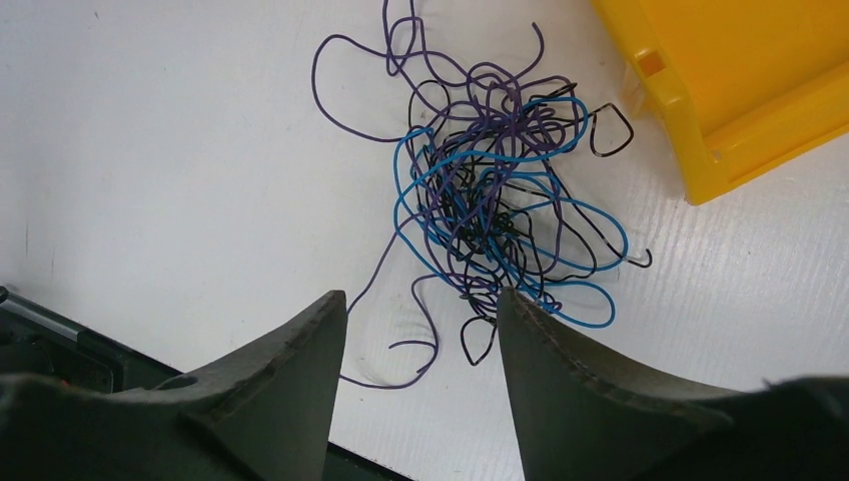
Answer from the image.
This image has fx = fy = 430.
Operator: After a 21 cm push forward along its pointing axis, is the end effector still shy of the yellow bin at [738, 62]?
Robot: No.
Operator: Which side would I find the yellow bin on relative to my fingers, left or right?
Robot: Right.
